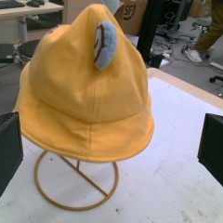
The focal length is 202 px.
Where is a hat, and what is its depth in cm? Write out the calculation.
Pixel: (88, 87)
Opposite edges: (43, 38), (124, 158)
Span in pixels = sqrt((124 - 43)^2 + (158 - 38)^2) = 145 px
Actual span ≈ 14.7 cm
Depth = focal length * actual span / span in pixels = 202 * 14.7 / 145 = 20.5 cm
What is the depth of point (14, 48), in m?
2.256
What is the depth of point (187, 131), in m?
0.517
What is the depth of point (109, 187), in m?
0.366
